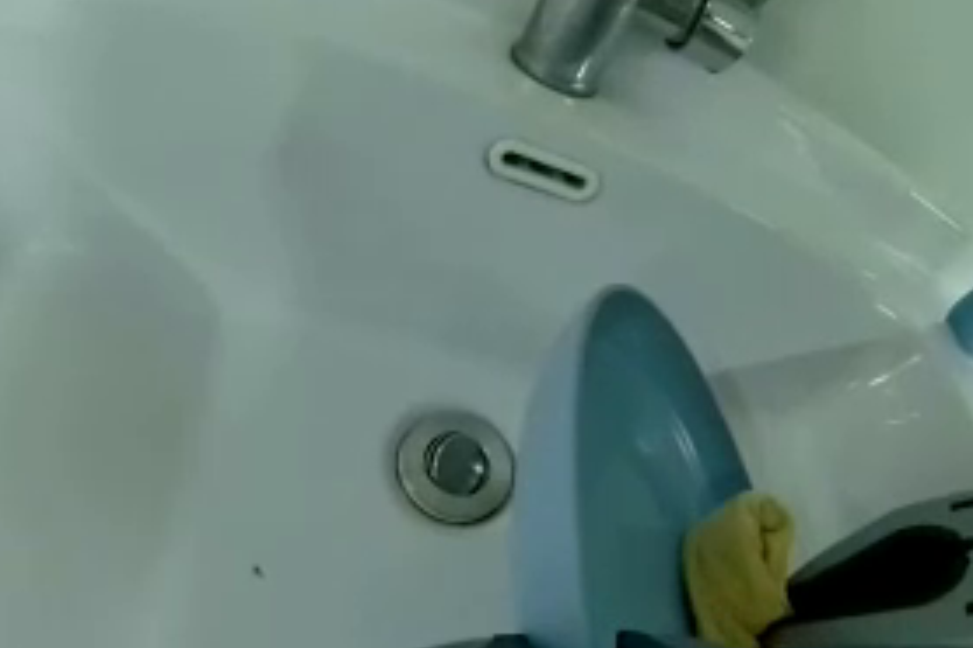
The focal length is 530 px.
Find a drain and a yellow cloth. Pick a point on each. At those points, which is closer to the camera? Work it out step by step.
Drain: pixel (453, 457), depth ~ 26.5 cm
Yellow cloth: pixel (740, 593), depth ~ 20.1 cm
Compare the depths: 20.1 < 26.5
Answer: yellow cloth
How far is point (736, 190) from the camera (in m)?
0.269
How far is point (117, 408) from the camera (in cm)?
19.7
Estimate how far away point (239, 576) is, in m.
0.196
